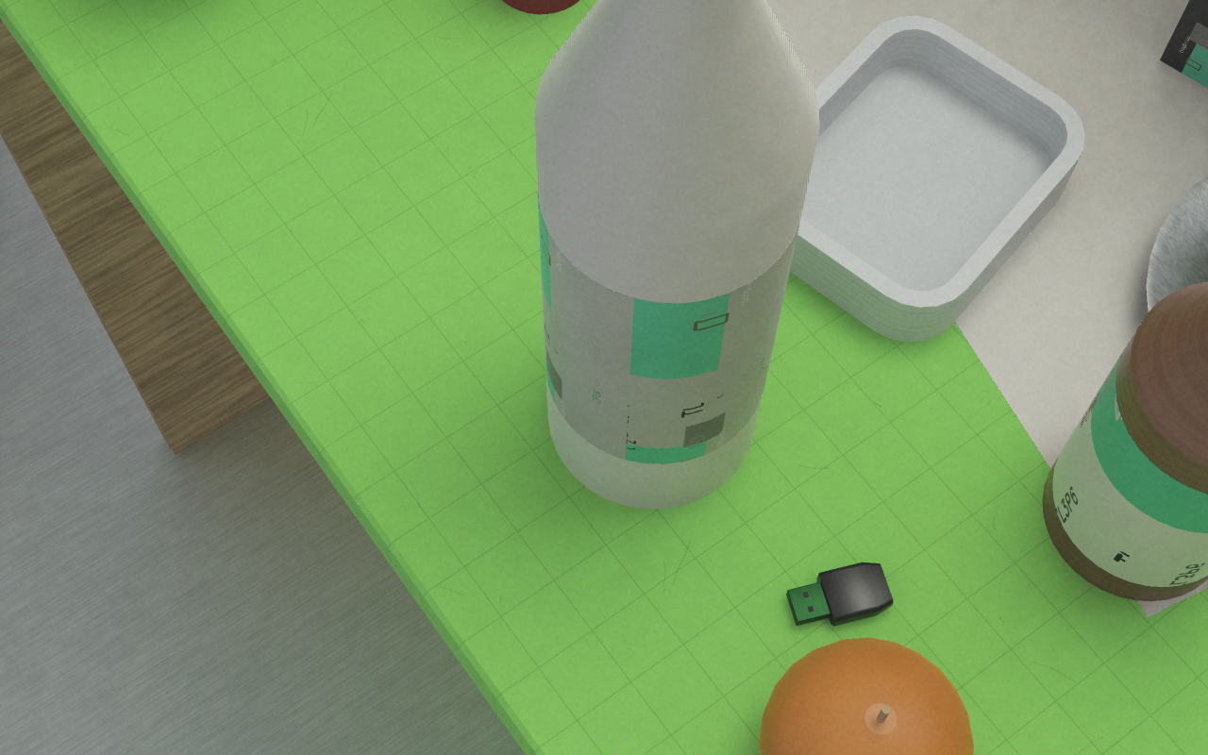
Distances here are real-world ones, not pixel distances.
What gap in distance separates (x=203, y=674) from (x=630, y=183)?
3.200 ft

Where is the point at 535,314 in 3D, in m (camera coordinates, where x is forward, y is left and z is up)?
(0.632, 0.026, 0.024)

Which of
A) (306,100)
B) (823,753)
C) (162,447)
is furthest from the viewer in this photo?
(162,447)

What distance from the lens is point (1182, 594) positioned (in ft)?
1.91

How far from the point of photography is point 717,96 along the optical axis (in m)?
0.41

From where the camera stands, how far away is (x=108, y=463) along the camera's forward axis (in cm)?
138.1

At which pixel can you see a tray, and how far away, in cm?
[927, 176], 65.7 cm

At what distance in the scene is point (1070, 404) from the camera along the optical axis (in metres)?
0.62

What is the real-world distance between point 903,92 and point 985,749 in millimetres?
265

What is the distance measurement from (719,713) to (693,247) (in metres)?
0.20

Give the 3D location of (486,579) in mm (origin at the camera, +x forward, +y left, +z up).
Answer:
(585, 41, -70)

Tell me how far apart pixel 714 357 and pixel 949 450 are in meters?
0.15

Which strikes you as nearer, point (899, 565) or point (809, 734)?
point (809, 734)

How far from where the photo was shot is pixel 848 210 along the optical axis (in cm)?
65.0

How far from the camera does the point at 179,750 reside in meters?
1.28

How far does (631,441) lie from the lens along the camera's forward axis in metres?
0.55

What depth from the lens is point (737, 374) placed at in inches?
20.41

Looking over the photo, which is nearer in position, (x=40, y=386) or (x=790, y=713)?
(x=790, y=713)
